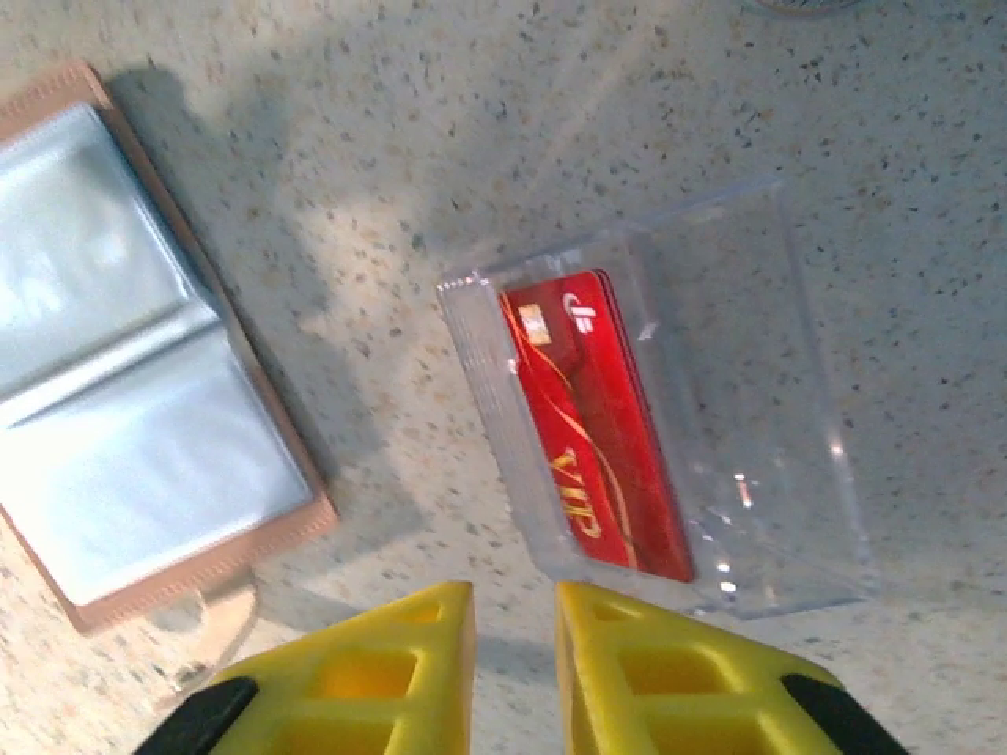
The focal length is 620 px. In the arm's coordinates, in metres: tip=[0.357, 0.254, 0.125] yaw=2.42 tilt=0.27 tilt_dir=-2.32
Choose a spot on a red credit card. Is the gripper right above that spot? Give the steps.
Red credit card: at (595, 423)
Going straight down, the gripper lands at: (510, 426)
Offset right in the picture ≈ 0.021 m
Offset up in the picture ≈ 0.011 m
Picture right, in the arm's axes = (cos(yaw), sin(yaw)) = (cos(2.42), sin(2.42)) = (-0.751, 0.661)
Picture up, in the arm's axes = (-sin(yaw), cos(yaw)) = (-0.661, -0.751)
Move = offset right × picture right + offset up × picture up = 0.021 × (-0.751, 0.661) + 0.011 × (-0.661, -0.751) = (-0.023, 0.006) m
Target = tip + move = (0.357, 0.254) + (-0.023, 0.006) = (0.334, 0.260) m
Distance to move = √((-0.023)² + 0.006²) = 0.024 m
Lined up (within 0.02 m)? 0.024 ≥ 0.02, so no
